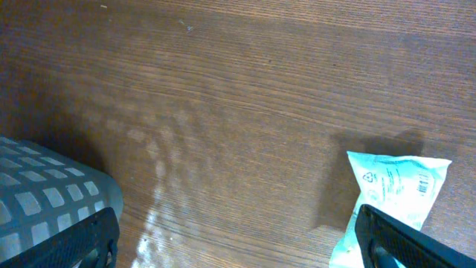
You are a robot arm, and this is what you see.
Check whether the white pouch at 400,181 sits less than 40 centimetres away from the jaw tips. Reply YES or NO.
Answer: YES
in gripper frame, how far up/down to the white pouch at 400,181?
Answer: 5.5 centimetres down
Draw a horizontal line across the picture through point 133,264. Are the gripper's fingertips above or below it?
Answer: above
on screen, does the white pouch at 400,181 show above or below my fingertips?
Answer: above
